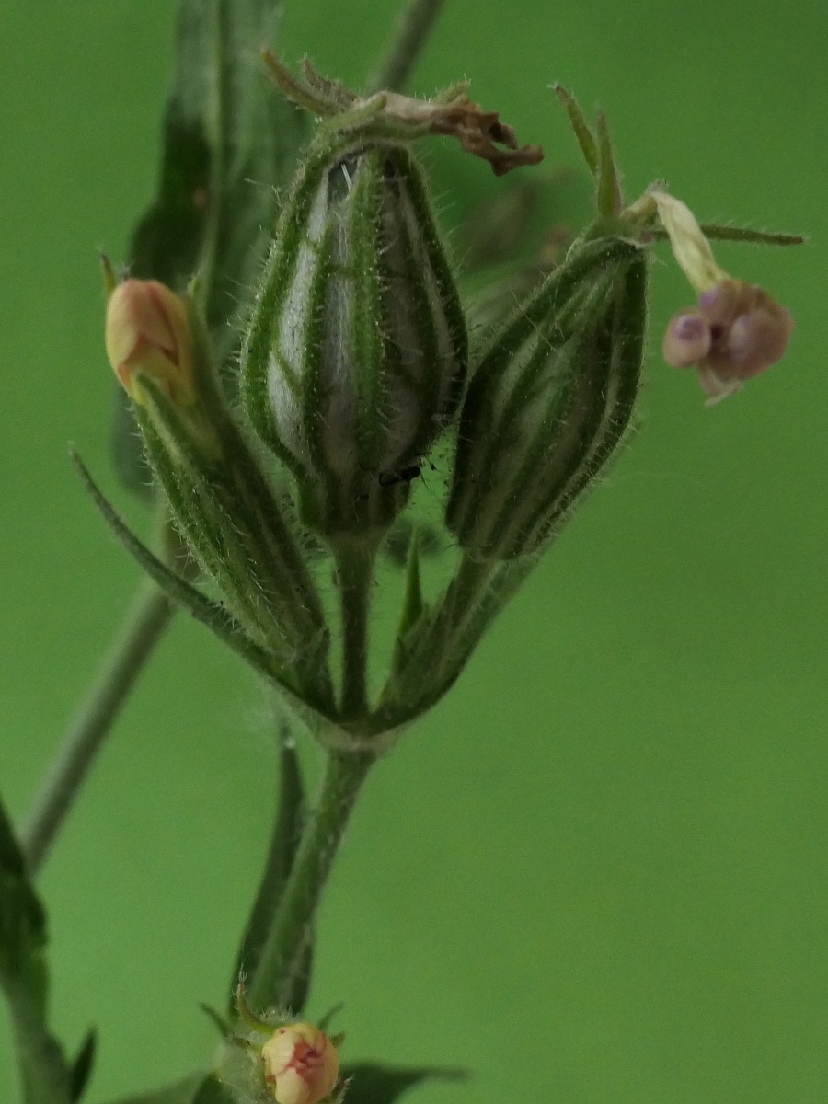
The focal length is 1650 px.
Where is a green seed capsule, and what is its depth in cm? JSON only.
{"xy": [355, 336], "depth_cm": 7.1}
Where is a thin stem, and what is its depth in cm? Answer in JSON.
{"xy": [94, 721], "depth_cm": 10.4}
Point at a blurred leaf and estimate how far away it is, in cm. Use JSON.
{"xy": [276, 872], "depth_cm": 8.8}
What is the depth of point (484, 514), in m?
0.077
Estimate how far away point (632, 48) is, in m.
0.132
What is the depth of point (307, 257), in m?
0.071
